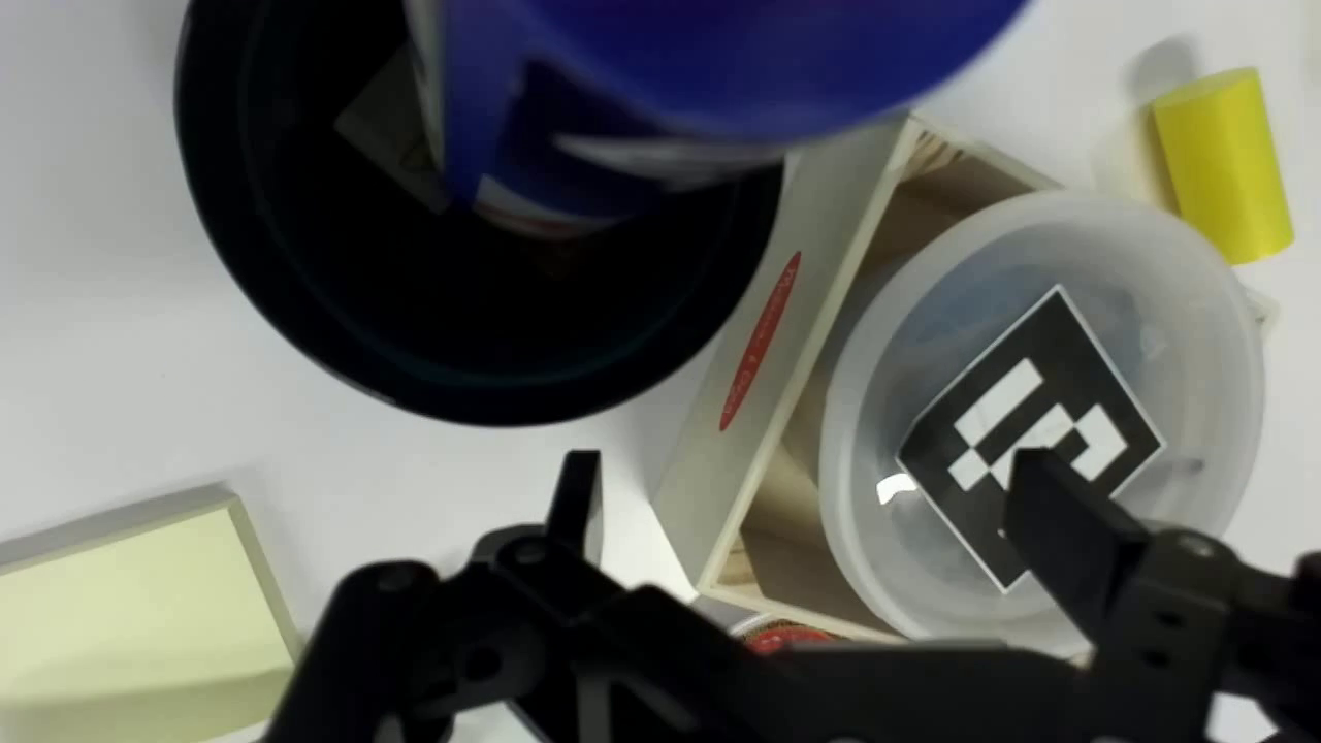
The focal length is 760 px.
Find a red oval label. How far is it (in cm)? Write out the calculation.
Pixel: (760, 341)
Endpoints: (721, 429), (799, 252)
Span in the image = √((799 - 721)² + (429 - 252)²) = 193 px
True span ≈ 5.5 cm
Distance = focal length · true span / span in the image = 760 · 5.5 / 193 = 21.7 cm
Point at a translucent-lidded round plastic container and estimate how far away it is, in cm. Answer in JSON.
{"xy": [1043, 398], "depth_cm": 18.7}
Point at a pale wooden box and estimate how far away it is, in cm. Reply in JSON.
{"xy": [713, 484], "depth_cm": 21.2}
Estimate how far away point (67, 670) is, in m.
0.21
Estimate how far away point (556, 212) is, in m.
0.11
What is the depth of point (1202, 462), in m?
0.20
